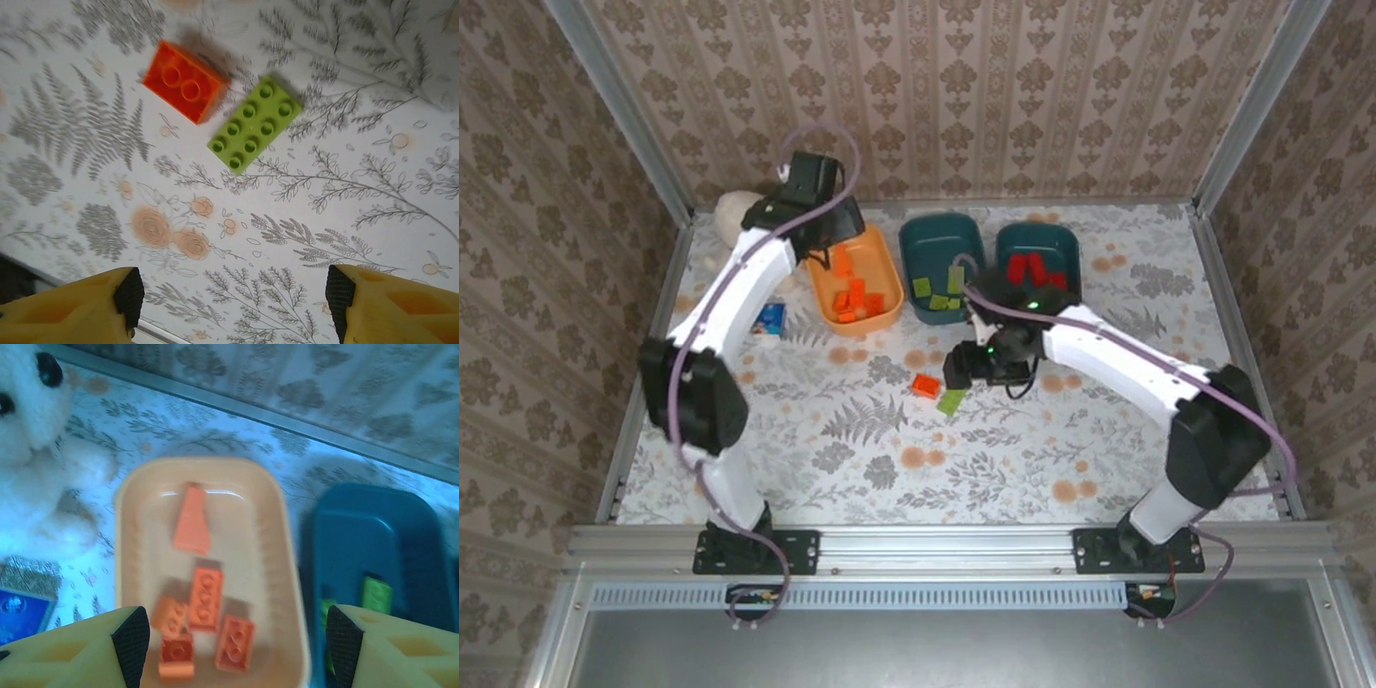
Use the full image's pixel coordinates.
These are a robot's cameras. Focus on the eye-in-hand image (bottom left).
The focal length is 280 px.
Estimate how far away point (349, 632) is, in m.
0.08
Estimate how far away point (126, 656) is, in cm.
7.7
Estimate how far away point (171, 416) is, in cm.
36.1
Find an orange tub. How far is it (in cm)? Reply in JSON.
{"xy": [276, 530], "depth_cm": 29.4}
